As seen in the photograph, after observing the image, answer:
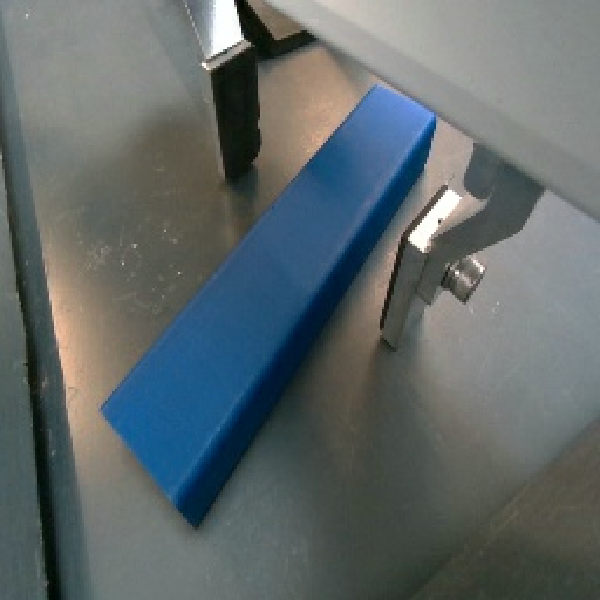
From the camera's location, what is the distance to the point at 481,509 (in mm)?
104

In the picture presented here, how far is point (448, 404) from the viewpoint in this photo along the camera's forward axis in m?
0.119

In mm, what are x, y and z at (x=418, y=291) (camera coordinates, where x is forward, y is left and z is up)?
(118, -40, 2)

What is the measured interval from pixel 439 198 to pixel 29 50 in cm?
26.2

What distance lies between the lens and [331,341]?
0.130 m

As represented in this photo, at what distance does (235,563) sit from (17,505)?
0.193 ft

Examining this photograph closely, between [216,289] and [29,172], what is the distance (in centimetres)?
12.9

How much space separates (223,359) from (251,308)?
1.5 cm

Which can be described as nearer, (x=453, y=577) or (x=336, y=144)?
(x=453, y=577)

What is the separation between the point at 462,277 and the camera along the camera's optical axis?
109 millimetres

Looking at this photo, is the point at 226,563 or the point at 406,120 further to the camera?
the point at 406,120

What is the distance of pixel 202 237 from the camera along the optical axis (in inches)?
6.09

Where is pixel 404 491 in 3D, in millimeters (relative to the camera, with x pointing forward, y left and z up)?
(107, -33, -42)

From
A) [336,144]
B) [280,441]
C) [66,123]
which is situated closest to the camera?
[280,441]

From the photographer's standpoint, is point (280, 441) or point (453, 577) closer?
point (453, 577)

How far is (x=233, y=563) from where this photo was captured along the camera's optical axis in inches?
3.90

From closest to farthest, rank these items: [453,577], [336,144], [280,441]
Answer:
1. [453,577]
2. [280,441]
3. [336,144]

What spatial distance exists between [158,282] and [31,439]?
57mm

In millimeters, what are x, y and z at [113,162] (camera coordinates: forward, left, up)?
(179, 88, 51)

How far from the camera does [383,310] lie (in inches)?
5.08

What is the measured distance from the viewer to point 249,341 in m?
0.107

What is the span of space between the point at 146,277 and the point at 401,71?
0.112 m

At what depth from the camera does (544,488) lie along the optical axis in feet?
0.315
